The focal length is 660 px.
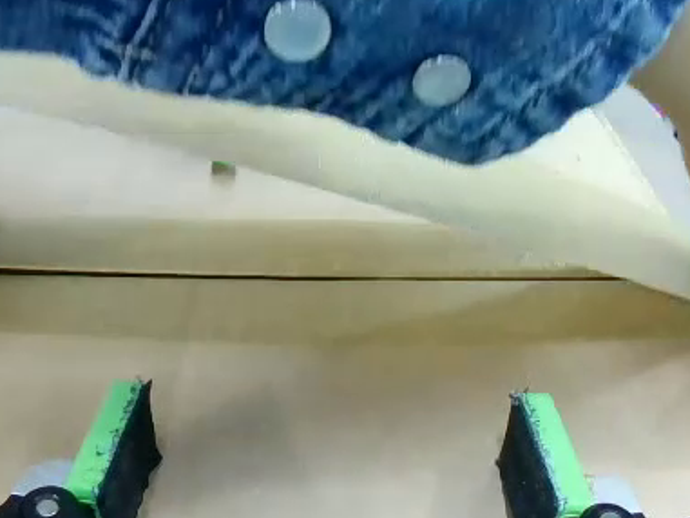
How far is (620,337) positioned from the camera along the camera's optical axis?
172 millimetres

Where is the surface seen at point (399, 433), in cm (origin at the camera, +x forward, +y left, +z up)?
(14.8, -1.3, -4.0)

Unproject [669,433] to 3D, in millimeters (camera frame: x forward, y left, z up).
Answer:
(146, -81, -43)

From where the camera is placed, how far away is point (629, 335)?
0.569ft

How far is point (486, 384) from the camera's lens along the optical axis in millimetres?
159

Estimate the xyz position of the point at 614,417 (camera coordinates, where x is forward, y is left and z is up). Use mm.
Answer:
(151, -67, -39)

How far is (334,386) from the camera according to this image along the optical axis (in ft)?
0.528

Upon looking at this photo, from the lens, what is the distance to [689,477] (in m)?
0.136

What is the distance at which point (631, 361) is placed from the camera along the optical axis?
166 mm

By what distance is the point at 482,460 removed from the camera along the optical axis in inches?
5.60

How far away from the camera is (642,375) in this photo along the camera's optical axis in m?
0.161

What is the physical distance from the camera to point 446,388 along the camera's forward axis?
159 mm
